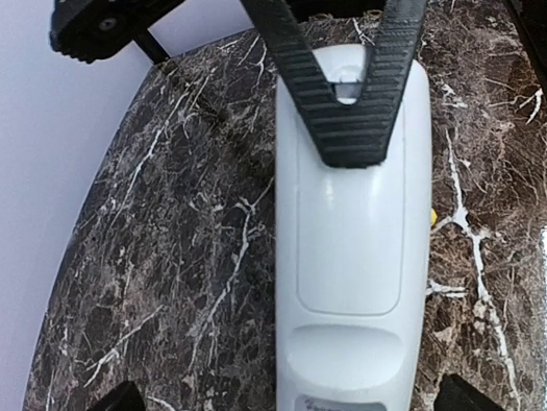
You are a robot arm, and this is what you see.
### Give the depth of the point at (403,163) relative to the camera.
3.3 in

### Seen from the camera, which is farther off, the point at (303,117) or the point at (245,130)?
the point at (245,130)

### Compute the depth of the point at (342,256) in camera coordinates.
3.4 in

